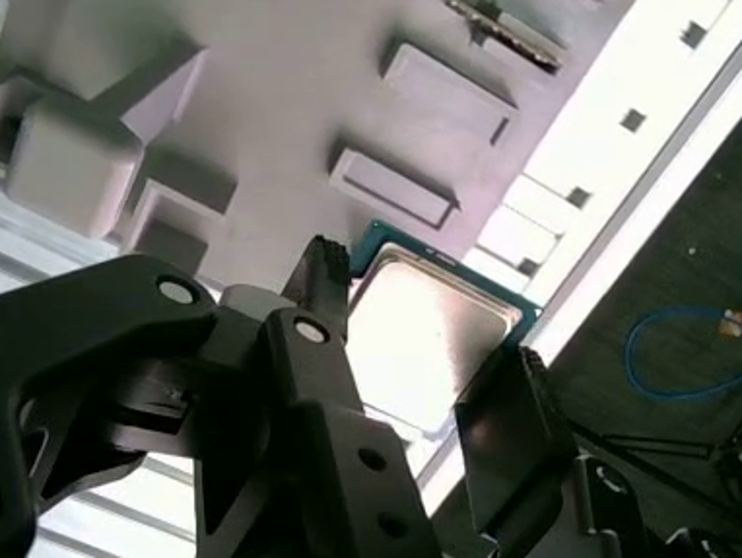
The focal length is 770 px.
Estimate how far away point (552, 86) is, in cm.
32.1
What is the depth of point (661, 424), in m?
1.457
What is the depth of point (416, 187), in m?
0.335
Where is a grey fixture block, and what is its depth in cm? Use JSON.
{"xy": [416, 74], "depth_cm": 30.9}
